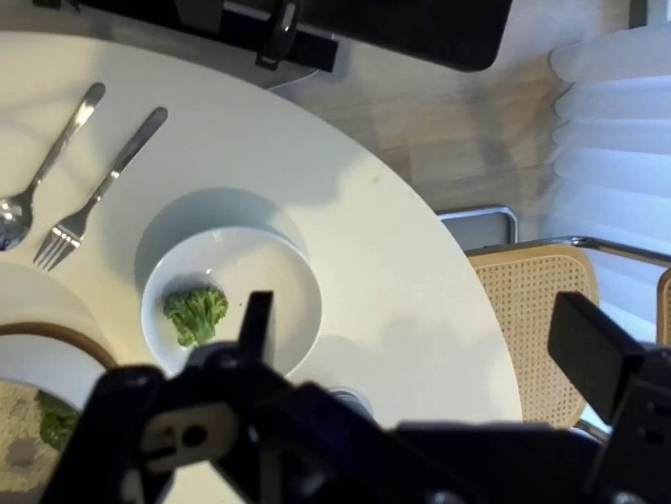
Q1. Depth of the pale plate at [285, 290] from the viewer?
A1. 0.561 m.

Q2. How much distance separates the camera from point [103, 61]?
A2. 0.462 m.

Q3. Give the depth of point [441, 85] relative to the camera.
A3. 1.441 m.

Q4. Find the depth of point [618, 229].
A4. 1.343 m.

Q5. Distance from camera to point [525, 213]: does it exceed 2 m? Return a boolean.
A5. False

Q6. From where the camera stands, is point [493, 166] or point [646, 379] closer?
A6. Point [646, 379].

